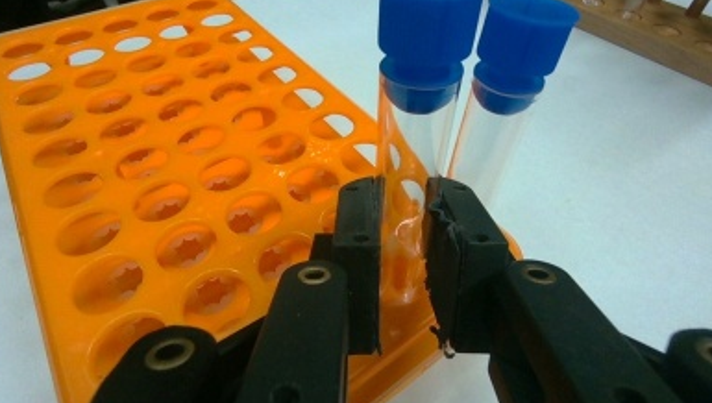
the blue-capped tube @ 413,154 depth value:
7 centimeters
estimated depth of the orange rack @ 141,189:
14 centimeters
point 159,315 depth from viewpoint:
11 centimeters
